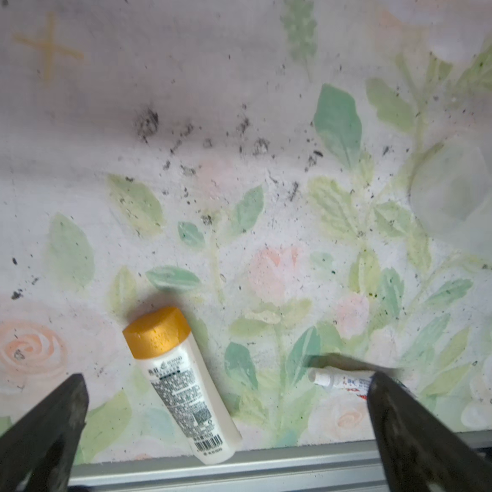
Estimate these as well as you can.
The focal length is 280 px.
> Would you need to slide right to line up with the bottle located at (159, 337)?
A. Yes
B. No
B. No
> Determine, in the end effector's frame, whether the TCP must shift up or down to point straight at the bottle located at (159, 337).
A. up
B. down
B. down
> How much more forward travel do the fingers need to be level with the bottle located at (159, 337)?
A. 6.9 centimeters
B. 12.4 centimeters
A. 6.9 centimeters
